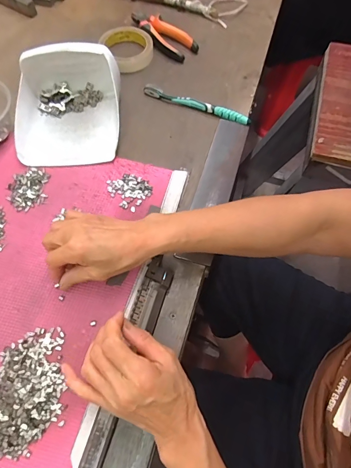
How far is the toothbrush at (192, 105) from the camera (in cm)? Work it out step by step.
Edges: (143, 89), (250, 121)
Real span parallel to the image plane ≈ 18.4 cm
Span in pixels = √((250 − 143)² + (121 − 89)²) = 112 px
Focal length ≈ 330 px
Depth = focal length × real span ÷ span in pixels = 330 × 18.4 ÷ 112 = 54.2 cm
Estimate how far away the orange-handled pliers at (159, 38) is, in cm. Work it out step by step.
Edges: (140, 13), (195, 54)
Real span parallel to the image plane ≈ 12.8 cm
Span in pixels = √((195 − 140)² + (54 − 13)²) = 69 px
Depth = focal length × real span ÷ span in pixels = 330 × 12.8 ÷ 69 = 61.2 cm
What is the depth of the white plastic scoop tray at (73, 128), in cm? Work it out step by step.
Edges: (68, 42), (68, 166)
Real span parallel to the image plane ≈ 18.6 cm
Span in pixels = 166 − 42 = 124 px
Depth = focal length × real span ÷ span in pixels = 330 × 18.6 ÷ 124 = 49.5 cm
